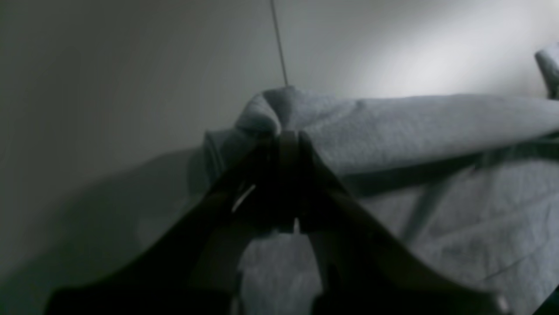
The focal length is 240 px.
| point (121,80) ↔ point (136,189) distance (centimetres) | 6.2 |
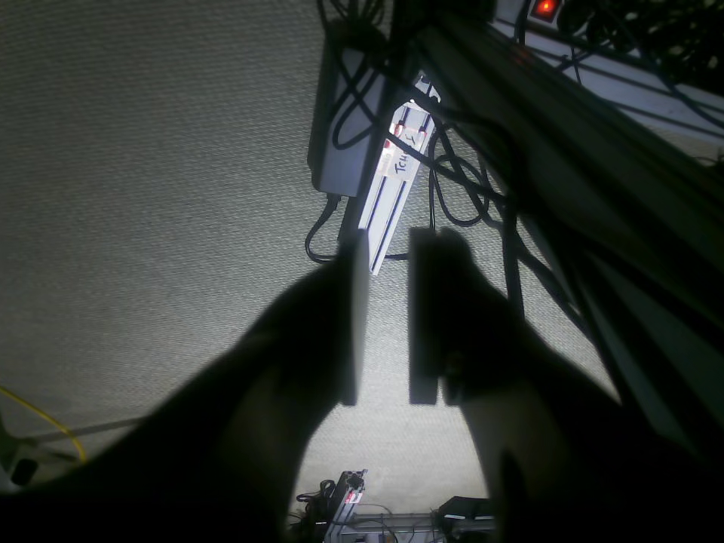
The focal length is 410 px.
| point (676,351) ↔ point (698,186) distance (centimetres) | 6.9 |
